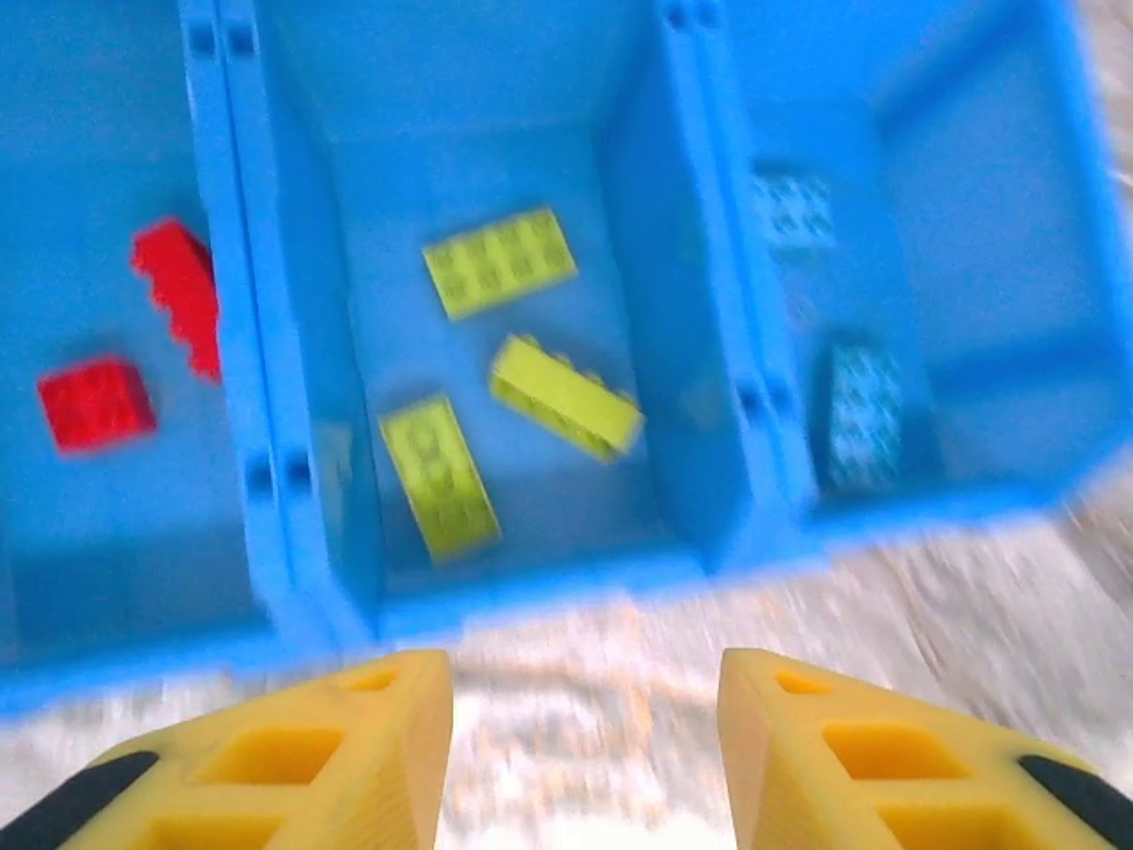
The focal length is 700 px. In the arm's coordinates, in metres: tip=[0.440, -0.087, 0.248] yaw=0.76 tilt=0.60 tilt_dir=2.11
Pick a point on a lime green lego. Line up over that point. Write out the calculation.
Lime green lego: pixel (537, 385)
Where the gripper would land: (515, 582)
Gap right in the picture ≈ 0.009 m
Gap up in the picture ≈ 0.079 m
Picture right, in the arm's axes = (cos(yaw), sin(yaw)) = (cos(0.76), sin(0.76)) = (0.725, 0.689)
Picture up, in the arm's axes = (-sin(yaw), cos(yaw)) = (-0.689, 0.725)
Move = gap right · picture right + gap up · picture up = 0.009 · (0.725, 0.689) + 0.079 · (-0.689, 0.725) = (-0.048, 0.063) m
Goal = tip + move = (0.440, -0.087) + (-0.048, 0.063) = (0.392, -0.024) m
Distance to move = √((-0.048)² + 0.063²) = 0.079 m
Lined up before moving (within 0.02 m)? 0.079 ≥ 0.02, so no
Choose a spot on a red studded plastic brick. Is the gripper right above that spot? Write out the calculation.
Red studded plastic brick: pixel (96, 402)
Where the gripper would land: (515, 582)
Gap right in the picture ≈ -0.169 m
Gap up in the picture ≈ 0.069 m
Picture right, in the arm's axes = (cos(yaw), sin(yaw)) = (cos(0.76), sin(0.76)) = (0.725, 0.689)
Picture up, in the arm's axes = (-sin(yaw), cos(yaw)) = (-0.689, 0.725)
Move = gap right · picture right + gap up · picture up = -0.169 · (0.725, 0.689) + 0.069 · (-0.689, 0.725) = (-0.170, -0.066) m
Goal = tip + move = (0.440, -0.087) + (-0.170, -0.066) = (0.270, -0.153) m
Distance to move = √((-0.170)² + (-0.066)²) = 0.182 m
Lined up (within 0.02 m)? 0.182 ≥ 0.02, so no
